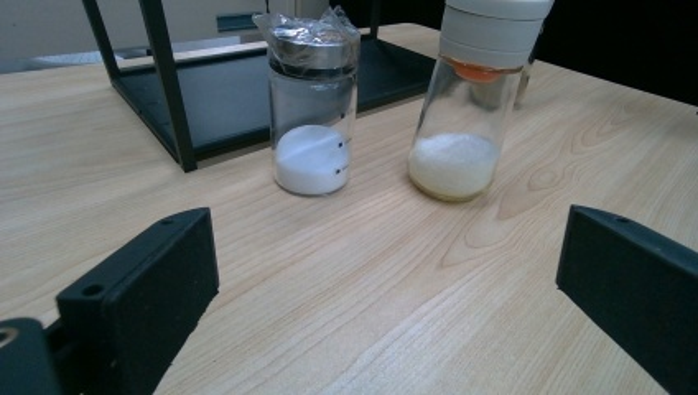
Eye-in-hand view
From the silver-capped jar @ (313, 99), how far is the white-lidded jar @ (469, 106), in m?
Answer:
0.100 m
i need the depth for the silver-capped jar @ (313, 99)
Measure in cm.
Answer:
22.0 cm
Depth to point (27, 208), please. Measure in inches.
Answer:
8.7 in
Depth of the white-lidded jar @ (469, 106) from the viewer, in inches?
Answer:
9.0 in
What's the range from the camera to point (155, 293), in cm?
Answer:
6.6 cm
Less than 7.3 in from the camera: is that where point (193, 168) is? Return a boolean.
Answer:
False
